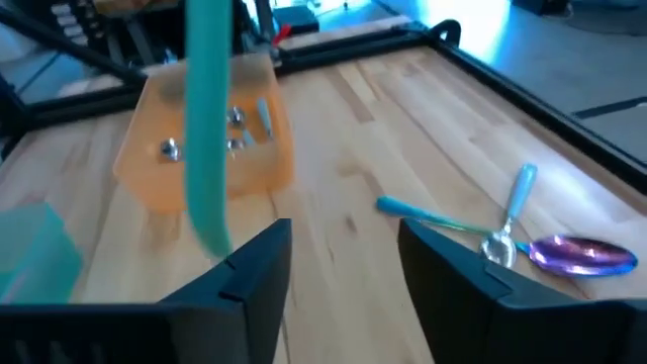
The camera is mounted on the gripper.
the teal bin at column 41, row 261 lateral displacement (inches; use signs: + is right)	-10
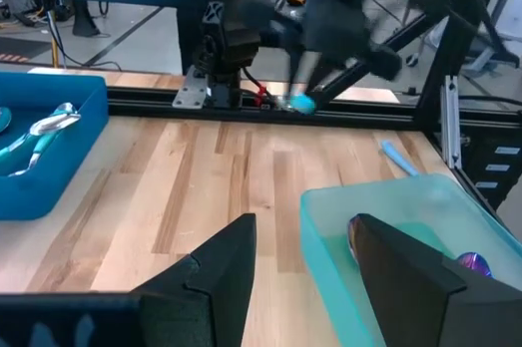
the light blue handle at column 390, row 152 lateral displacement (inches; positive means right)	7
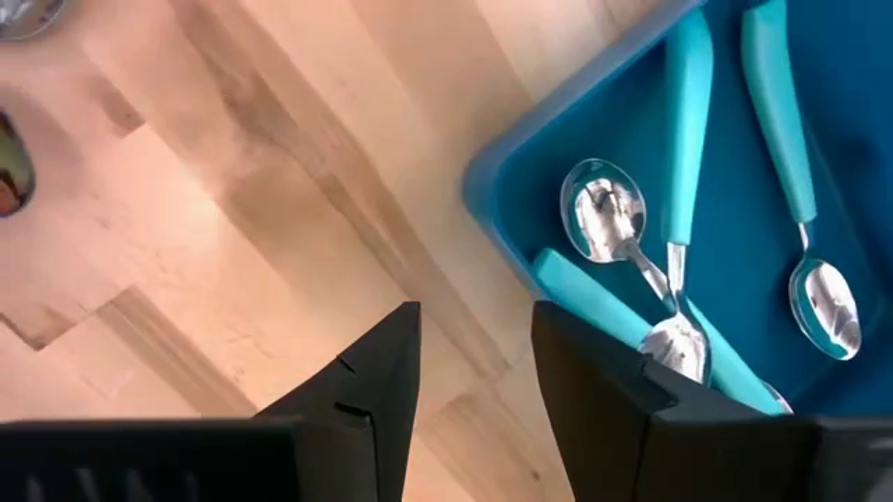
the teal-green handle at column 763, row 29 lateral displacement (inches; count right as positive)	5
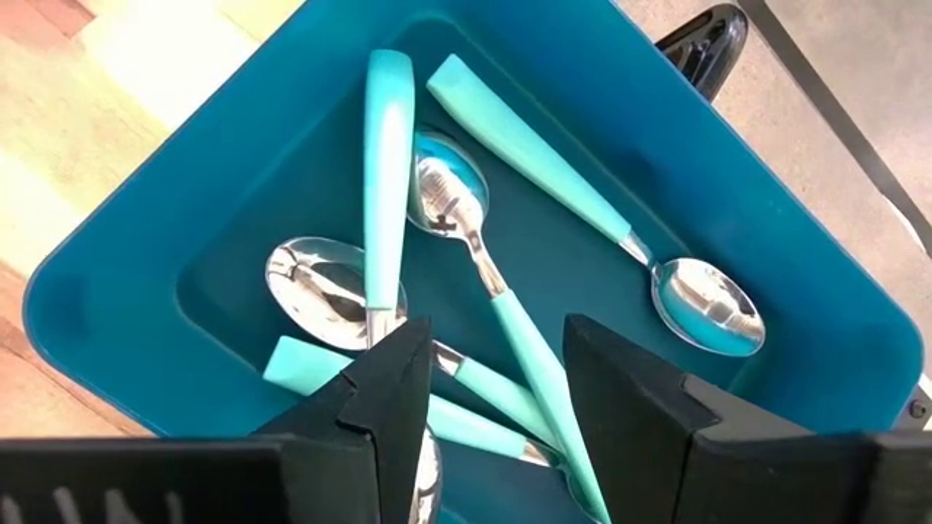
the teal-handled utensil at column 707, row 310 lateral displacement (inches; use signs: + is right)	4
